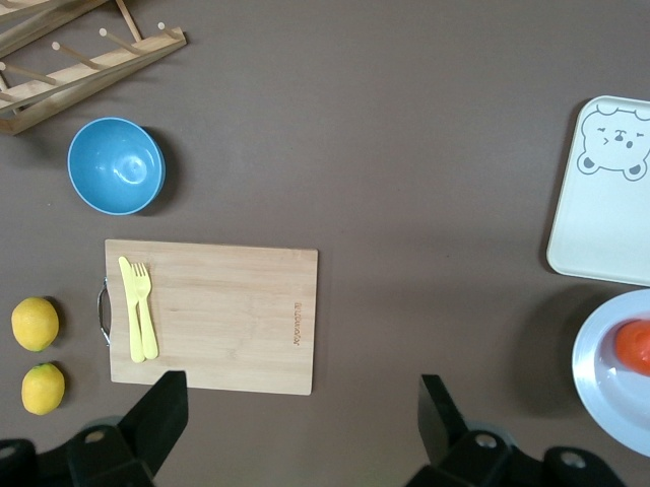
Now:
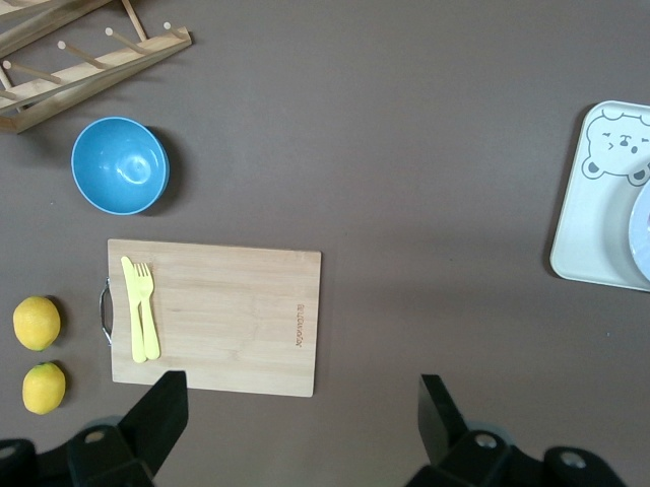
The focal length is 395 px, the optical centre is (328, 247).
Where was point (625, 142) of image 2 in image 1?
[620, 137]
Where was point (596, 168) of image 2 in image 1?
[592, 164]
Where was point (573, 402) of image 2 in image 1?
[571, 397]
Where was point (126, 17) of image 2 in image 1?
[120, 18]
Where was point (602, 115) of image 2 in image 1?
[597, 110]
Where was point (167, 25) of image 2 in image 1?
[161, 26]
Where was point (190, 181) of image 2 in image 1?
[186, 180]
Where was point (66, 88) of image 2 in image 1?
[62, 89]
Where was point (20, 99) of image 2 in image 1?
[16, 101]
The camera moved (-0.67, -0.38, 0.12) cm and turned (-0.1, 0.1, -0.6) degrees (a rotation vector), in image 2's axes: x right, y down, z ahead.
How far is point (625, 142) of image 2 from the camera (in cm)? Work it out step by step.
Same point in image 1: (620, 137)
Lens distortion: small
Without the rotation = (620, 137) rotated by (0.1, -0.1, 0.6) degrees = (620, 139)
Disparity in x = 620 − 625 = -5 px, too small to triangulate
Depth by eye ≈ 57.4 cm
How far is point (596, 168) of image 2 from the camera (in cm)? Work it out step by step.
Same point in image 1: (592, 164)
Lens distortion: small
Without the rotation = (592, 164) rotated by (0.1, -0.1, 0.6) degrees = (592, 166)
Disparity in x = 592 − 596 = -4 px, too small to triangulate
Depth by eye ≈ 58.0 cm
